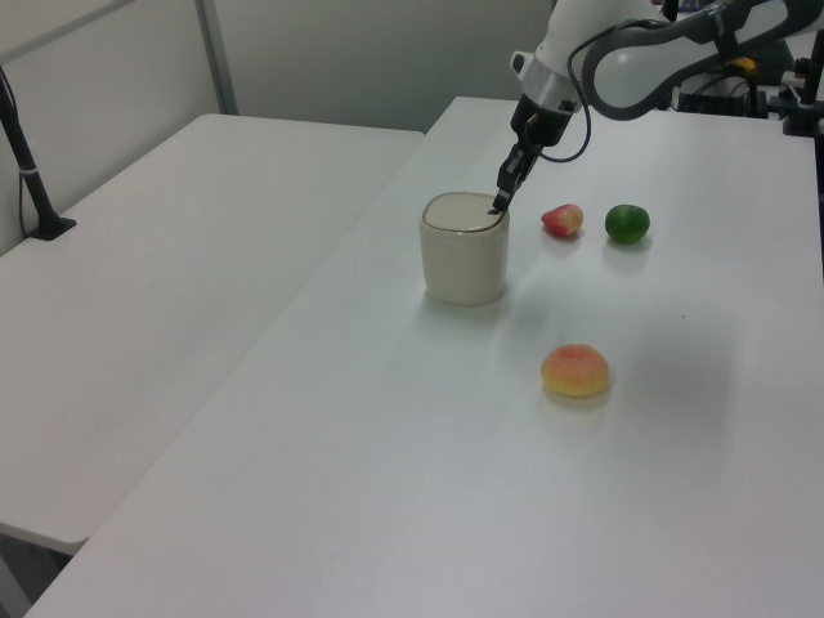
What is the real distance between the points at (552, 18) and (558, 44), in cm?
3.4
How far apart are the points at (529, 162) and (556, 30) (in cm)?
18.9
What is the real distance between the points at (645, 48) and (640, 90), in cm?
4.6
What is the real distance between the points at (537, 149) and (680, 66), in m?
0.280
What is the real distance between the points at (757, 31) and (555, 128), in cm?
28.9
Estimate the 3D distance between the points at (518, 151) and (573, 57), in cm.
14.9
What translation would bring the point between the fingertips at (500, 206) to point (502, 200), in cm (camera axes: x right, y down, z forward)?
0.1, -0.7, -2.2
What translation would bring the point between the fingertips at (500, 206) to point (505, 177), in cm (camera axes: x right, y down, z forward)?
-0.2, -3.1, -8.0
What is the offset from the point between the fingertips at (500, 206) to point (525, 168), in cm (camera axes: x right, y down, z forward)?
2.9, -4.6, -6.6
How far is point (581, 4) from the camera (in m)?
0.957
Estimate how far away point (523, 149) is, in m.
1.085
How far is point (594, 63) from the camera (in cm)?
91.1
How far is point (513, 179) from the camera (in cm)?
109.2
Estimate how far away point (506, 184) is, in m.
1.126
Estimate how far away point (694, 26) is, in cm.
85.4
